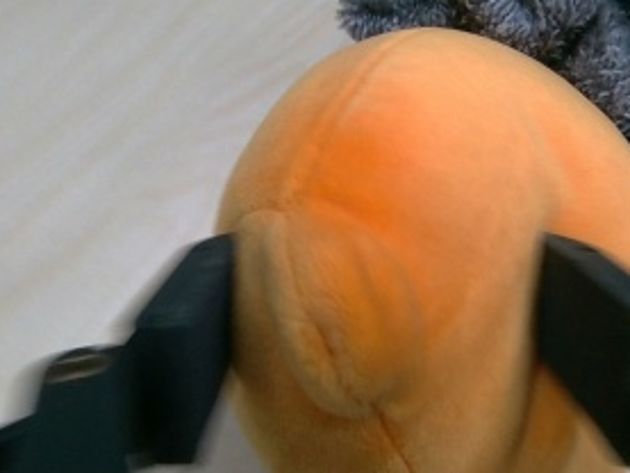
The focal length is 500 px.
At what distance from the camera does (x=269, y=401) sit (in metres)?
0.089

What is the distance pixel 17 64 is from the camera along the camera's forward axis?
0.272 metres

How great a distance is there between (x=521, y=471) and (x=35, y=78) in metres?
0.285

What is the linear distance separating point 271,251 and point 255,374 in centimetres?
2.3

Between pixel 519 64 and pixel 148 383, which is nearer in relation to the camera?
pixel 148 383

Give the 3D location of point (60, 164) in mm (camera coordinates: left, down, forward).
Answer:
(114, -32, 228)

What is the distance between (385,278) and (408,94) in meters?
0.034

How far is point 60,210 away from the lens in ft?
0.698

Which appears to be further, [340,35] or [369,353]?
[340,35]

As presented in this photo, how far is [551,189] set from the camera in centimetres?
9.1

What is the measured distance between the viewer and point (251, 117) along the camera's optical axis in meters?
0.251

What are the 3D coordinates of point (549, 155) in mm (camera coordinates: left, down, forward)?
(-45, -16, 92)

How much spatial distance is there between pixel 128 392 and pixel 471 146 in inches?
2.64

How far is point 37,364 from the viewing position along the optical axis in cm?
17.3

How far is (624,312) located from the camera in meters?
0.066

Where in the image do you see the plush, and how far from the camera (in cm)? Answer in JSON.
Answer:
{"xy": [453, 223], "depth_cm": 8.5}

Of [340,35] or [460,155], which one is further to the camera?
[340,35]

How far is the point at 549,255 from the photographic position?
86 millimetres
